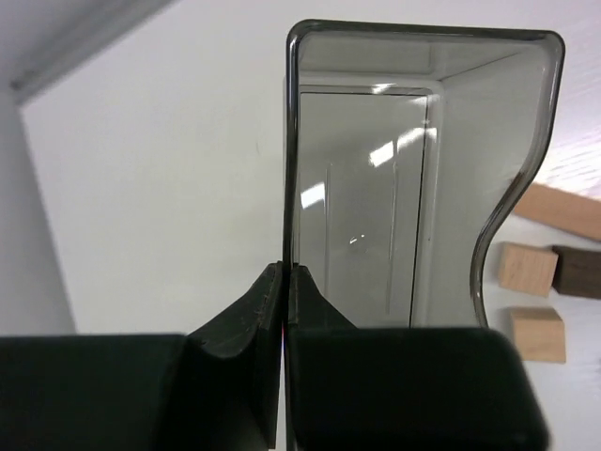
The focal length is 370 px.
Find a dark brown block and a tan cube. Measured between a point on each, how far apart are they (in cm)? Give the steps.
Dark brown block: pixel (577, 277), depth ≈ 23.5 cm
Tan cube: pixel (527, 270), depth ≈ 24.4 cm
Offset across the image ≈ 2.7 cm
Depth offset = 24.4 - 23.5 = 0.9 cm
Total distance = sqrt(offset across the image^2 + depth offset^2) = sqrt(2.7^2 + 0.9^2) = 2.8 cm
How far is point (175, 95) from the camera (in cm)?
38.5
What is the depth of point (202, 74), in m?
0.369
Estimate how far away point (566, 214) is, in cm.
24.6
